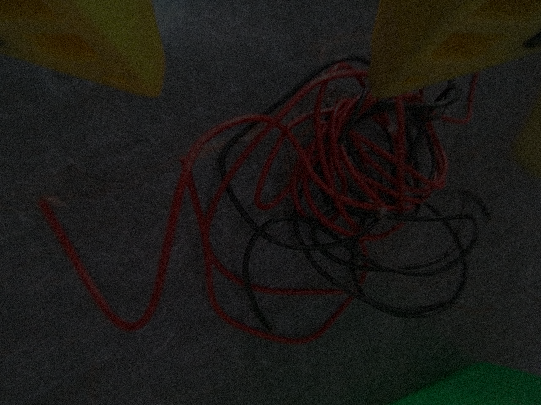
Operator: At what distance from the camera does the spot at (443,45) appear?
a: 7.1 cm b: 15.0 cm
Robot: a
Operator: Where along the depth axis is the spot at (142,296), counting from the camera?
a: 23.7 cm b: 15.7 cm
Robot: b
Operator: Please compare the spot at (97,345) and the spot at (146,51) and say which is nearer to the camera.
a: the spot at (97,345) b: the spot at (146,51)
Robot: b
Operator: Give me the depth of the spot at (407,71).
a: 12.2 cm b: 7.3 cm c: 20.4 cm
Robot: b
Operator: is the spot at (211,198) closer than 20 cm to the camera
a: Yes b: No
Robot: a
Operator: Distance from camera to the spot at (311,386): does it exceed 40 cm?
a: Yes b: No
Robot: b
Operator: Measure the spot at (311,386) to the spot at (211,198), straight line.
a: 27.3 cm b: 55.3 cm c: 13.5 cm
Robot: c
